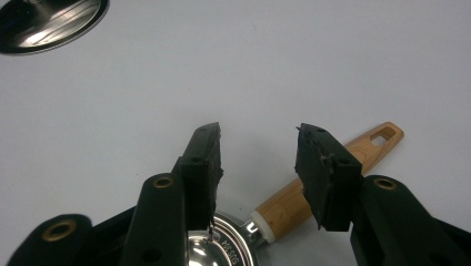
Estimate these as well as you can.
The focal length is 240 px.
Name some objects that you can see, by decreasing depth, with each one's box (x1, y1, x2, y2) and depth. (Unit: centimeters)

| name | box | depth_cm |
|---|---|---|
| shiny metal bowl | [0, 0, 109, 54] | 27.9 |
| wooden handled metal utensil | [189, 122, 404, 266] | 13.9 |

